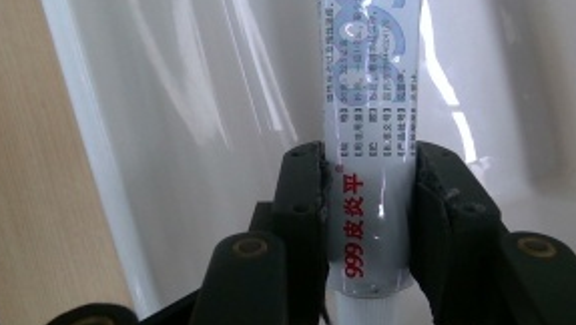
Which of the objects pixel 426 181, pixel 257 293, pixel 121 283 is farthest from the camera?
pixel 121 283

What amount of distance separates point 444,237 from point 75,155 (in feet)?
0.764

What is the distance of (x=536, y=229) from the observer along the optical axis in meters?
0.215

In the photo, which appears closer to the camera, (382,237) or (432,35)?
(382,237)

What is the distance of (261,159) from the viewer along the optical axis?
237mm

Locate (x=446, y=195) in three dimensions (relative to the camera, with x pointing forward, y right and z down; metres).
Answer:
(0.078, 0.029, 0.006)

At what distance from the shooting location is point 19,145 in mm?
261

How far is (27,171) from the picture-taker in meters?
0.262

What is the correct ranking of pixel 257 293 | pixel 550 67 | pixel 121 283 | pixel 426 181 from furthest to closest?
1. pixel 121 283
2. pixel 550 67
3. pixel 426 181
4. pixel 257 293

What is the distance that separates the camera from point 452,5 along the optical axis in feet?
0.700

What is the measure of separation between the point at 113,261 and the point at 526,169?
0.760ft

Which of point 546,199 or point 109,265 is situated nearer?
point 546,199

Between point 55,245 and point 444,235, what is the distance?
248mm

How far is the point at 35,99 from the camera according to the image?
0.846ft

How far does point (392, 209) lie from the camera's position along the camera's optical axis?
0.295ft

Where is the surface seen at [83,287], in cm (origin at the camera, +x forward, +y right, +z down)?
(26.2, -11.5, 7.1)

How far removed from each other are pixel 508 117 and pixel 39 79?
0.256 meters

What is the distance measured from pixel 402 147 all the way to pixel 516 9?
0.169 meters

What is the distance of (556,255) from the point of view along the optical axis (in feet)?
0.215

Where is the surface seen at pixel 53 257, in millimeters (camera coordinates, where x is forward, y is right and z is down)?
(263, -133, 54)

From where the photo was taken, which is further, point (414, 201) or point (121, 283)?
point (121, 283)

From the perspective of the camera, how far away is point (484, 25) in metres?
0.212

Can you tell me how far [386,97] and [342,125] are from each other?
10 millimetres
